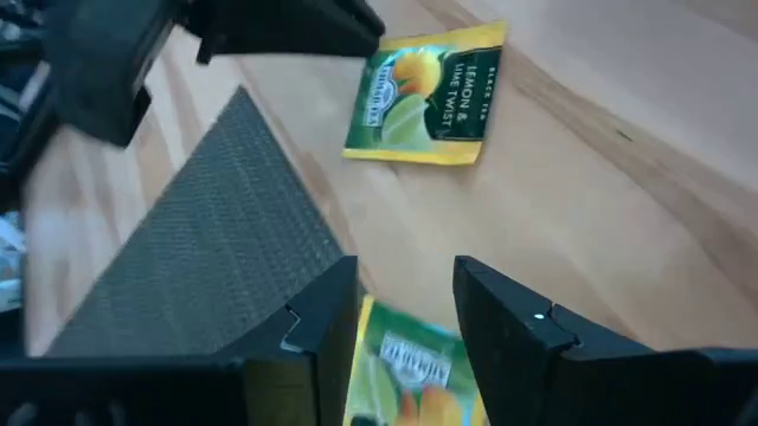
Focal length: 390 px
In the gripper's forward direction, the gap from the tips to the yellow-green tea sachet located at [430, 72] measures 10.2 centimetres.
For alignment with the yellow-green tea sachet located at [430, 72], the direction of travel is right.
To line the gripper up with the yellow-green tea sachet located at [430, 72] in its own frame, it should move 1.5 centimetres right and 5.3 centimetres up.
